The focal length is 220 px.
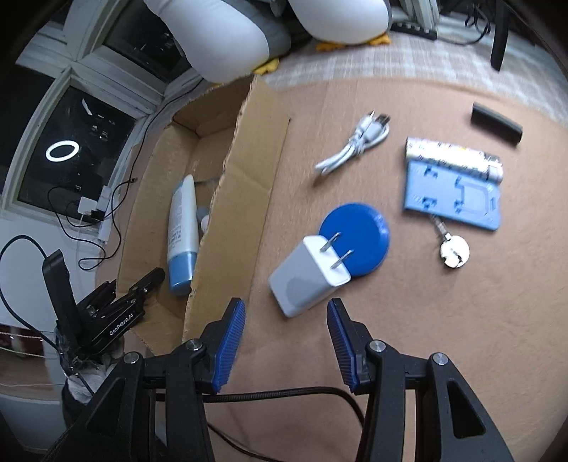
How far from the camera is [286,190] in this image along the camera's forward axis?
188 millimetres

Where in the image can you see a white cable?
(355, 145)

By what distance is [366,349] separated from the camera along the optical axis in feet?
0.233

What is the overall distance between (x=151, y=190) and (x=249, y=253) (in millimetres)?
177

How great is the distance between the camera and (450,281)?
0.369 ft

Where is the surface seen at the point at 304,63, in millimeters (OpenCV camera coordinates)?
(26, -249, 221)

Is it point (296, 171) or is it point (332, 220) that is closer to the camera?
point (332, 220)

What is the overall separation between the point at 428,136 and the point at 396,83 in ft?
0.248

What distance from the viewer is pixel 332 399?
13.3 cm

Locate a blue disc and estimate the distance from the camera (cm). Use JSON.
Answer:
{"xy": [359, 242], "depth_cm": 13.7}

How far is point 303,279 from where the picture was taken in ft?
0.428

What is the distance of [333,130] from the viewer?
0.177m

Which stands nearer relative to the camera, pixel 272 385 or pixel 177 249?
pixel 272 385

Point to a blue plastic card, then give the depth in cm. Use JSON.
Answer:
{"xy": [454, 195], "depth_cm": 11.4}

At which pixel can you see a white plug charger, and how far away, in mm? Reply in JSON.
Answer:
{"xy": [309, 280], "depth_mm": 128}

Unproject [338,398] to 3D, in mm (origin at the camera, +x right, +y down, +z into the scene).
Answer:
(40, 112, 131)

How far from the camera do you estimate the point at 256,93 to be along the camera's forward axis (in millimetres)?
147

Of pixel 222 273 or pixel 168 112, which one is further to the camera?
pixel 168 112

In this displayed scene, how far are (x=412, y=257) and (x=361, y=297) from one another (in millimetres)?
45

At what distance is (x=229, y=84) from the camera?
6.73 inches

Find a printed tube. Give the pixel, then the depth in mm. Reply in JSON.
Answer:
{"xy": [454, 156], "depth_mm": 112}

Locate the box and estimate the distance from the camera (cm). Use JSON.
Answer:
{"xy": [245, 185], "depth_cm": 15.6}

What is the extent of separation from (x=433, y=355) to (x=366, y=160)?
146 mm
